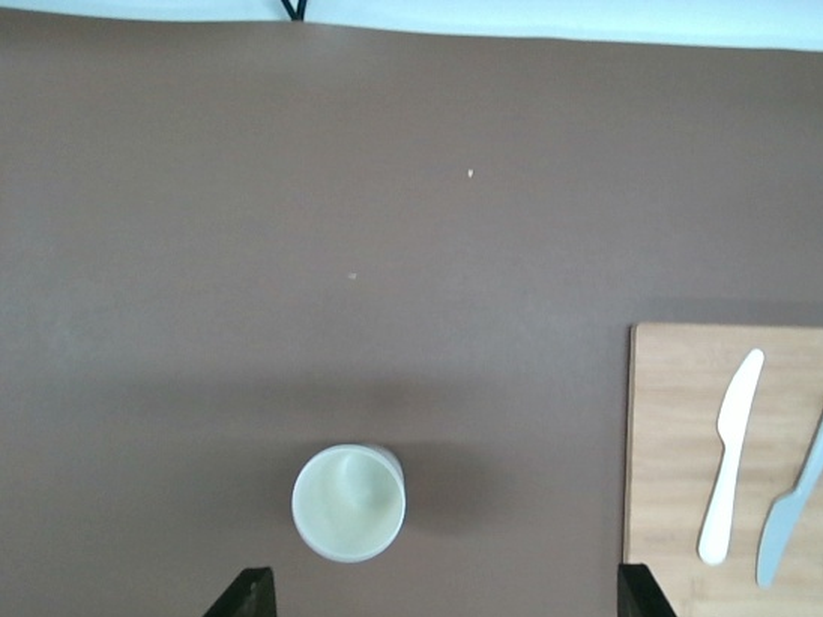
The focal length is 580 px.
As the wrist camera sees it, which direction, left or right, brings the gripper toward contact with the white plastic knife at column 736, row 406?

Right

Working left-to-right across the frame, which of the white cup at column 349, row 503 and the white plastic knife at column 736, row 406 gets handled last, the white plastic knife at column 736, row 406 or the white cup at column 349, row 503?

The white plastic knife

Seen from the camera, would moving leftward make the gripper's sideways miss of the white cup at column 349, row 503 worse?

No

